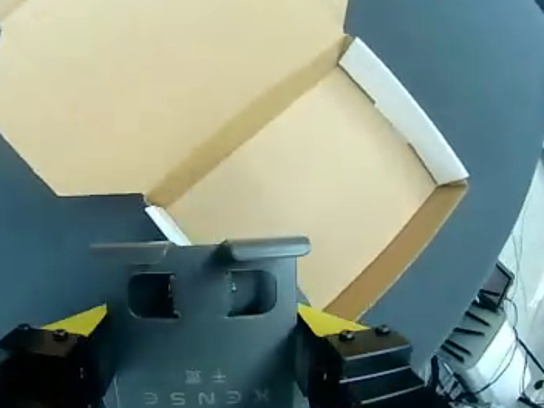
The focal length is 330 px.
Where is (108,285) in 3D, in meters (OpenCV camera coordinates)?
(-0.051, 0.027, 0.092)

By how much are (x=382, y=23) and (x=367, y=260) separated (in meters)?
0.226

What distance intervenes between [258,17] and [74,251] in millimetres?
218

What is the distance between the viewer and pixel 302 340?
10.0 cm

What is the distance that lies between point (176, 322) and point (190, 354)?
12 millimetres

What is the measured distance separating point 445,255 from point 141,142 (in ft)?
0.887

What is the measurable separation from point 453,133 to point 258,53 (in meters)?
0.210

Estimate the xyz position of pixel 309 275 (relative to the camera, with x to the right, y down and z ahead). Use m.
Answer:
(0.030, 0.054, 0.245)

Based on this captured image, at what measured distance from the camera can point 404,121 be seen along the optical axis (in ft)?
0.831

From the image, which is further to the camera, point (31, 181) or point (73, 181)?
point (31, 181)

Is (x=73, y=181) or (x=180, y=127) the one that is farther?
(x=180, y=127)

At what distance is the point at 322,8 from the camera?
20.9 cm

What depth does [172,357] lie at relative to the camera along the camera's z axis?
3.63 inches

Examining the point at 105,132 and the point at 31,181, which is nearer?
the point at 105,132

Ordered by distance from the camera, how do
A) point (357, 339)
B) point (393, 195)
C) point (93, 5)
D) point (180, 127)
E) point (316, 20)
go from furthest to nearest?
1. point (393, 195)
2. point (316, 20)
3. point (180, 127)
4. point (93, 5)
5. point (357, 339)

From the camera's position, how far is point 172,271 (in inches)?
3.73

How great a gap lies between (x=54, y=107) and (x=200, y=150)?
94mm

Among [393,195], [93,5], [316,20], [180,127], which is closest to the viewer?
[93,5]

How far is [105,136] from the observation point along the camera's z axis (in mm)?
164

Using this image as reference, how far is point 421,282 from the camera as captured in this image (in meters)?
0.264

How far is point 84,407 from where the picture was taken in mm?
67

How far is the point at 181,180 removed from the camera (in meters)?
0.213

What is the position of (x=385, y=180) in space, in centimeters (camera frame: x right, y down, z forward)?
(9.6, -1.9, 26.2)
